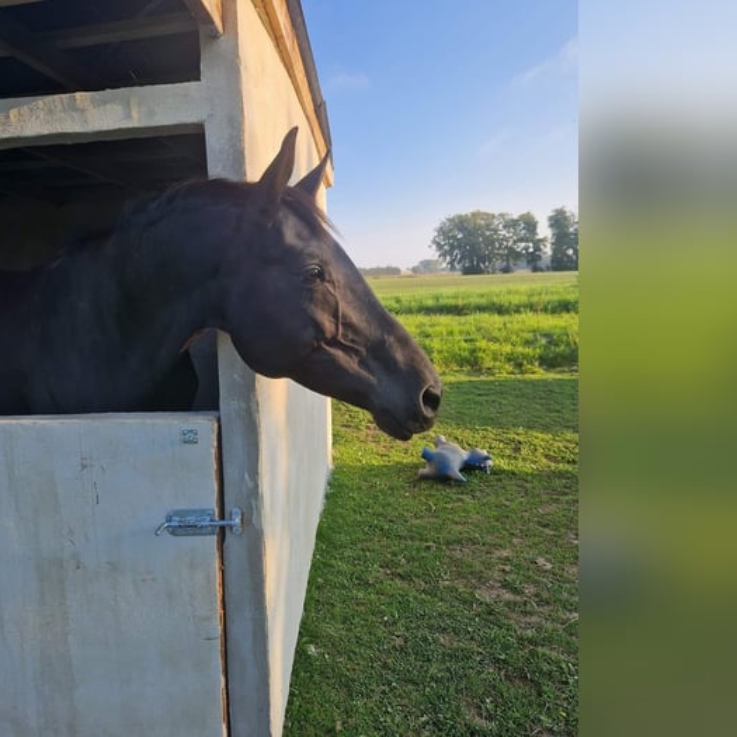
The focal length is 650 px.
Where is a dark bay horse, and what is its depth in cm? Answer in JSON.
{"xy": [186, 294], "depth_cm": 155.1}
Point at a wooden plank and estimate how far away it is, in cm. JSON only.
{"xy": [90, 117], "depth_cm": 150.7}
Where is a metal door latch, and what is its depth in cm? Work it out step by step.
Pixel: (200, 522)
Opposite edges: (153, 531), (242, 520)
Size in pixels = √((242 - 153)² + (531 - 520)²) = 90 px
True size ≈ 19.8 cm
Distance = focal length × true size / size in pixels = 650 × 19.8 / 90 = 143.0 cm
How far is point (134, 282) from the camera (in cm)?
163.3
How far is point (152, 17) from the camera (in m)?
1.685
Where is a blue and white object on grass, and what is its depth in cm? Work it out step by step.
Pixel: (452, 461)
Opposite edges: (426, 461), (492, 461)
Size in pixels = 492 - 426 = 66 px
True size ≈ 42.8 cm
Distance = focal length × true size / size in pixels = 650 × 42.8 / 66 = 421.5 cm
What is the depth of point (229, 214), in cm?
148.1
